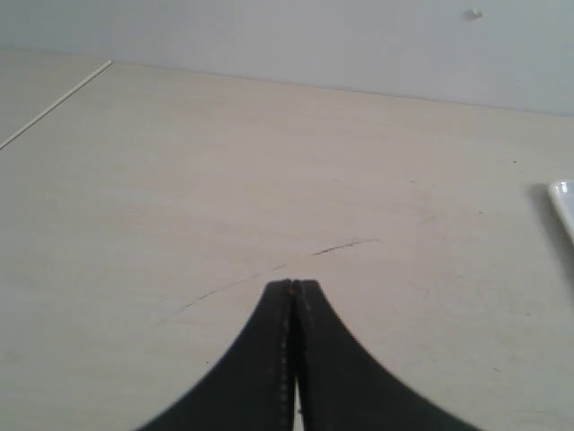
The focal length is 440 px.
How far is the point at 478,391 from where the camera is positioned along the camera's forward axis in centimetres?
29.7

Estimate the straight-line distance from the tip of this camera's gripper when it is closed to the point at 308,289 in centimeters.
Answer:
1.3

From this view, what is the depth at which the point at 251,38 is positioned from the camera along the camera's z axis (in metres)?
0.663

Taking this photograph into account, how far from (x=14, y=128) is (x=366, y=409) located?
1.897ft

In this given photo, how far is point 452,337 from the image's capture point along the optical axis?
330 millimetres

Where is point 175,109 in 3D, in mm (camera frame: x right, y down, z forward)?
(-145, -113, 585)

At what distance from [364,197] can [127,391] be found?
0.937 ft

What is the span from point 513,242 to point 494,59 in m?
0.323

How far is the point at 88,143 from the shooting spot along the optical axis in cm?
50.1

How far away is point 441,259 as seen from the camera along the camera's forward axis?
1.298 feet

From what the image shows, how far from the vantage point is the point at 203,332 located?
313mm

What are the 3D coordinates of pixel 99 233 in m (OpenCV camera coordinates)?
(-0.161, 0.033, 0.383)

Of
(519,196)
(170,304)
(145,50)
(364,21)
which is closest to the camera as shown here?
(170,304)

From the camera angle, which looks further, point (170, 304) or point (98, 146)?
point (98, 146)

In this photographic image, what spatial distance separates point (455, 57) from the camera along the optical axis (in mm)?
635

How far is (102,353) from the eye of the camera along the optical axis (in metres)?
0.294

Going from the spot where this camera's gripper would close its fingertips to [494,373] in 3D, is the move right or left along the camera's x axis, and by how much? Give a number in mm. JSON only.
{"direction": "right", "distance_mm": 143}

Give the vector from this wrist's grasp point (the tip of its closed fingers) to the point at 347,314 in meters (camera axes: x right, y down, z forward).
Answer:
(0.046, 0.059, 0.218)

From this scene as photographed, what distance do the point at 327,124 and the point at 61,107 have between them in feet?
1.129

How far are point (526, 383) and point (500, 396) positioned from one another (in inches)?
0.95

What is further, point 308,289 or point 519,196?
point 519,196

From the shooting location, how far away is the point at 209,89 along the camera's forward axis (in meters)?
0.649

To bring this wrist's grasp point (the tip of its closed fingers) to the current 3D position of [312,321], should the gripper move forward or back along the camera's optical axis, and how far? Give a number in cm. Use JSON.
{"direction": "back", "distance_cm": 2.8}

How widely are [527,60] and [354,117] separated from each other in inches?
10.02

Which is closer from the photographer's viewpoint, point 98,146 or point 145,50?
point 98,146

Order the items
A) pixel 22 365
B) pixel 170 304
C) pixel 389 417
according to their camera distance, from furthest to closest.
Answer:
pixel 170 304, pixel 22 365, pixel 389 417

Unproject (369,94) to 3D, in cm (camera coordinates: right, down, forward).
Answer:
(13.0, -15.5, 67.8)
